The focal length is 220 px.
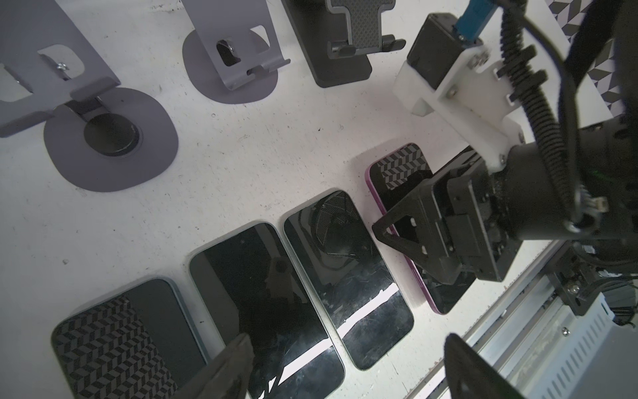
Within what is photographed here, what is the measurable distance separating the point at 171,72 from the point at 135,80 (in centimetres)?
2.9

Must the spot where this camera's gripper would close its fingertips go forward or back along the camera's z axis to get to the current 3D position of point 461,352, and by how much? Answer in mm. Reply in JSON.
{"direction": "back", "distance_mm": 17}

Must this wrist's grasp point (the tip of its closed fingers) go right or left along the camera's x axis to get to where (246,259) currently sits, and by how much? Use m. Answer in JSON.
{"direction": "left", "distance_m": 0.079}

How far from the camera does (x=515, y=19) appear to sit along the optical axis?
106mm

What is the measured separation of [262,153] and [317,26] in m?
0.161

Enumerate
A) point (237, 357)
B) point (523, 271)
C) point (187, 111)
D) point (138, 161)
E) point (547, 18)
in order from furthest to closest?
point (547, 18), point (523, 271), point (187, 111), point (138, 161), point (237, 357)

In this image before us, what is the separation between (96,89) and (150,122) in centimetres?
6.8

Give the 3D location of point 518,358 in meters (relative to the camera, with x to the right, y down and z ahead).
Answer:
(0.197, 0.147, 0.248)

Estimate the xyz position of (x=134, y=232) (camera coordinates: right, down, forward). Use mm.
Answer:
(-162, 12, 173)

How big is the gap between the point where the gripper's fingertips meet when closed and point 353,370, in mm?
128

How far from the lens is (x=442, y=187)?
0.134 metres

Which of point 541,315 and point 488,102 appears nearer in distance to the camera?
point 488,102

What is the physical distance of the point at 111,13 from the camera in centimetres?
20.3

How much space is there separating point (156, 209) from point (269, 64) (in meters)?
0.152

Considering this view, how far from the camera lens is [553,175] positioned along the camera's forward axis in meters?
0.105

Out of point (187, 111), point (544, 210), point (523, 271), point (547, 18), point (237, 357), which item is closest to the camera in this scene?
point (237, 357)

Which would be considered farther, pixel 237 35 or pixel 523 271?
pixel 523 271

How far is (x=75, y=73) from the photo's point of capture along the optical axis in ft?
0.410

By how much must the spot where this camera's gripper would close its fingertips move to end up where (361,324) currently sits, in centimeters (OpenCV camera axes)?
(1.9, 4.1, 10.9)

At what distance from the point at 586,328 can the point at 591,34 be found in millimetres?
360

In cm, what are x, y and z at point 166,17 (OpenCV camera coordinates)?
(-17.0, -18.1, 21.6)

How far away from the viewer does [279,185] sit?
0.699ft

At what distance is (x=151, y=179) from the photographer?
184 millimetres

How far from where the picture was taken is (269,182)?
8.30 inches

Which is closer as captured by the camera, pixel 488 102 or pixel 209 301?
pixel 488 102

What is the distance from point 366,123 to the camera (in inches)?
10.06
